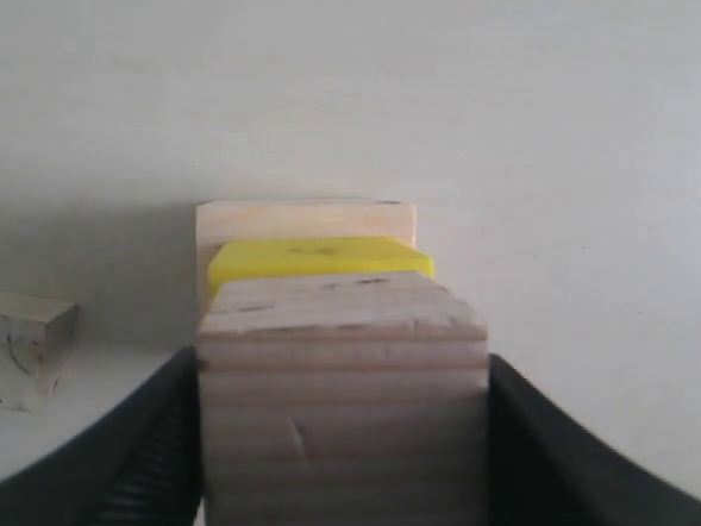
Now find how far the spot at 66,396 is from the spot at 119,300. (Unit: centimetres)

approx. 5.3 centimetres

Find the distance between the spot at 229,424 and the camera. (Unit: centimetres)

approx. 8.7 centimetres

Need to know the nearer one: the spot at 66,396 or the spot at 571,464.

the spot at 571,464

what depth is the spot at 615,258 at
(Unit: centimetres)

approx. 31.5 centimetres

Work out how far the spot at 119,300 is from the camera's viewpoint. (Unit: centimetres)

approx. 28.3 centimetres

dist the spot at 457,99 to the spot at 615,258? (Unit: centimetres)

approx. 12.0 centimetres

